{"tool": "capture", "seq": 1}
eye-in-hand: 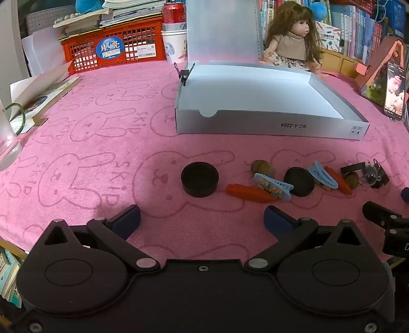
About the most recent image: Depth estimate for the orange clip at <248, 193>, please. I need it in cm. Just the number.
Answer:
16.3
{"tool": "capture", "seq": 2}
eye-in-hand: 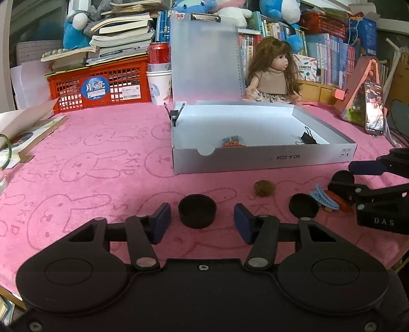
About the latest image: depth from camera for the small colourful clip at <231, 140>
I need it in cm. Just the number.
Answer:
28.4
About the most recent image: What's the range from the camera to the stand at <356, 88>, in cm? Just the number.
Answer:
42.8
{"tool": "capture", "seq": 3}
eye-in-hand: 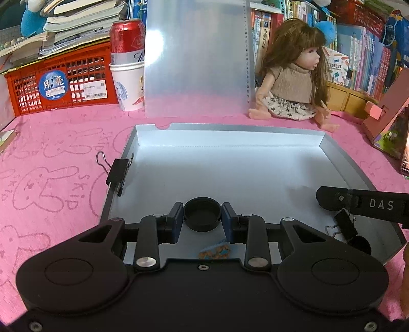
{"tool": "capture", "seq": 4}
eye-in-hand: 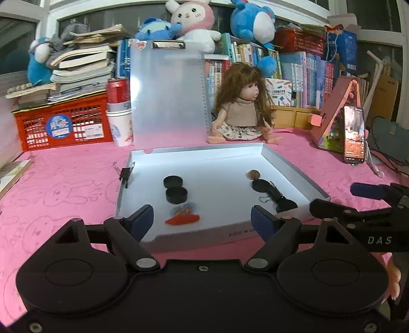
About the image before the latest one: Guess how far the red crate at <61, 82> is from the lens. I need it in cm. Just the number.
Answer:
33.7
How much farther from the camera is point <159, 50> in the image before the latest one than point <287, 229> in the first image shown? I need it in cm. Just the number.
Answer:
21.4
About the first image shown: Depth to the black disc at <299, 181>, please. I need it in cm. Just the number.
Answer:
17.5
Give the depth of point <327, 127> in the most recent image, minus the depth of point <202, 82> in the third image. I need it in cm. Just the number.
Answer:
13.4
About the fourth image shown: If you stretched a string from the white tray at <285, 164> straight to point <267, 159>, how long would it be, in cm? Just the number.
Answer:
6.5
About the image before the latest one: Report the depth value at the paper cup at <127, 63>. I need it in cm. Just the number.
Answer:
29.1
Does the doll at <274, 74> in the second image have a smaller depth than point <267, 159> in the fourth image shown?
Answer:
No.
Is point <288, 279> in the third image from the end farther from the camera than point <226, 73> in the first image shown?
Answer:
No.
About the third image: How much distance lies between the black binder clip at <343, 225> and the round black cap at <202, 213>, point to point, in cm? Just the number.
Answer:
15.8
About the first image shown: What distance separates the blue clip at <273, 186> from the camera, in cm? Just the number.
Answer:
16.0
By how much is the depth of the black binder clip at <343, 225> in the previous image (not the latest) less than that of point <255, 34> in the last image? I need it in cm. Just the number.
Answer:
39.4
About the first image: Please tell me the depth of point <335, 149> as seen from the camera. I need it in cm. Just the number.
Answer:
21.9
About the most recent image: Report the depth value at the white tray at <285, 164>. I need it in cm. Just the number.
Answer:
35.7
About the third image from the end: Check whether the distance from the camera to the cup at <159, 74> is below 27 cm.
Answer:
No.
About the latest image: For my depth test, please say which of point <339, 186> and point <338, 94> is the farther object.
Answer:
point <338, 94>
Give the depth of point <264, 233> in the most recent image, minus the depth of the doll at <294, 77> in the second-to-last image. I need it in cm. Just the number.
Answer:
-23.2
